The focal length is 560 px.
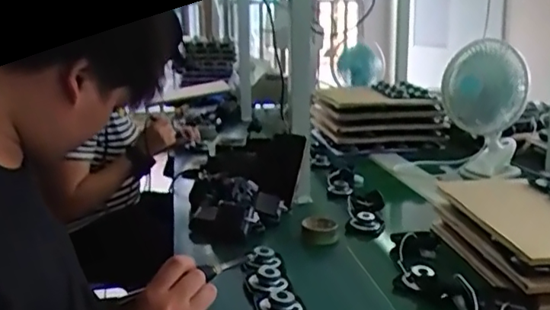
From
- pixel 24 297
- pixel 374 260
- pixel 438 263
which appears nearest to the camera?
pixel 24 297

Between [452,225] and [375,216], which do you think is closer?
[452,225]

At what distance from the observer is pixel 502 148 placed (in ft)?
4.535

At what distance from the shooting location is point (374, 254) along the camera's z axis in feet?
3.593

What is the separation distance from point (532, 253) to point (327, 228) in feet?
1.174

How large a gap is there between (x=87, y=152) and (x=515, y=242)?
1200 millimetres

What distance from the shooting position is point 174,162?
1716 mm

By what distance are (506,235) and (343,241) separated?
0.303m

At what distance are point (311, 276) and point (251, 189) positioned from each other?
219 mm

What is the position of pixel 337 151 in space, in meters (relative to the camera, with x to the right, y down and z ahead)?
(0.187, -0.010, 1.668)

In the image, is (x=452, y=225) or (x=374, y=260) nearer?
(x=452, y=225)

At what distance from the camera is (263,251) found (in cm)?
88.9

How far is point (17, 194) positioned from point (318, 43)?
1.604 m

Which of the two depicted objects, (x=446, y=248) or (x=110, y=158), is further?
(x=110, y=158)

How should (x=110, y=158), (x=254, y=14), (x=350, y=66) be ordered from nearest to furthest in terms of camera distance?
(x=110, y=158)
(x=350, y=66)
(x=254, y=14)

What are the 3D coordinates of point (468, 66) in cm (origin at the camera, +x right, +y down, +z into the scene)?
(45.7, -20.9, 131.8)

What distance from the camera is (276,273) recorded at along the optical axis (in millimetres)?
833

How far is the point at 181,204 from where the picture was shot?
123.0 cm

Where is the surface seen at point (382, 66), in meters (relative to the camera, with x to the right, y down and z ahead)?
(0.377, -0.308, 1.957)

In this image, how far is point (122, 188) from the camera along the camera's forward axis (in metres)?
1.722

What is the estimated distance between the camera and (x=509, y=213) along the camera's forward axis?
2.890ft

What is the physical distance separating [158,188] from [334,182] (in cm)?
79.4

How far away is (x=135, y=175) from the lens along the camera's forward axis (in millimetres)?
1704
